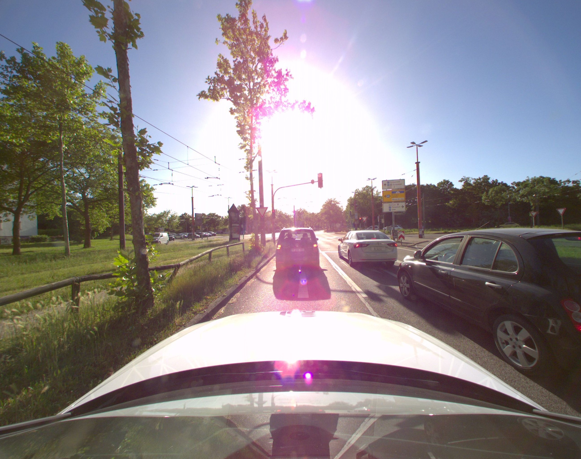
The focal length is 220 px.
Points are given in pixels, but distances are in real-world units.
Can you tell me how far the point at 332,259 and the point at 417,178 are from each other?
24.7 m

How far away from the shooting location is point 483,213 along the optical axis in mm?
58969

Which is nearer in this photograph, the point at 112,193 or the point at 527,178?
the point at 112,193

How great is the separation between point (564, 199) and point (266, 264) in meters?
76.2

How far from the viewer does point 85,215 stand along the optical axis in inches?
1056

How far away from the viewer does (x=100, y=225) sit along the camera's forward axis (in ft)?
102

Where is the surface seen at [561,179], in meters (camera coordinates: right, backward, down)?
(63.30, -51.64, -11.43)

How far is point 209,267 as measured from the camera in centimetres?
655

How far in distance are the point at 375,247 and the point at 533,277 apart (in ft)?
19.5

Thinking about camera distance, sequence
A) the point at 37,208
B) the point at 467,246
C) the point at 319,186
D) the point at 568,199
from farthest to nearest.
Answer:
the point at 568,199 > the point at 37,208 > the point at 319,186 > the point at 467,246

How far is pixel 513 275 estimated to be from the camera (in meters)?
2.45

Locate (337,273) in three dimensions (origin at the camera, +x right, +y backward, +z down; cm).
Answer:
(145, -744, 153)

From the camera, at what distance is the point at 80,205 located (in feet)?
98.9

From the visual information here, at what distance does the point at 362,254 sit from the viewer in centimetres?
817

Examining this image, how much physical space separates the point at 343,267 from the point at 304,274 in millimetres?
2035

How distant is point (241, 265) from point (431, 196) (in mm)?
65810

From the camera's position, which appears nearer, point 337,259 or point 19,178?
point 337,259

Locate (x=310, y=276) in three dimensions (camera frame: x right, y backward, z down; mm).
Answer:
(548, -7389, 1609)

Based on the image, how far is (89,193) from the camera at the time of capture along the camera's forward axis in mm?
24541

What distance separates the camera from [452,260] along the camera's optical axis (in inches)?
135

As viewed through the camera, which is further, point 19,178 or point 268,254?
point 19,178

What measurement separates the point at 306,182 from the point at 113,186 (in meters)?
24.9

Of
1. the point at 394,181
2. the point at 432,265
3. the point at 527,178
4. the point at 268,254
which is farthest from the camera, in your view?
the point at 527,178
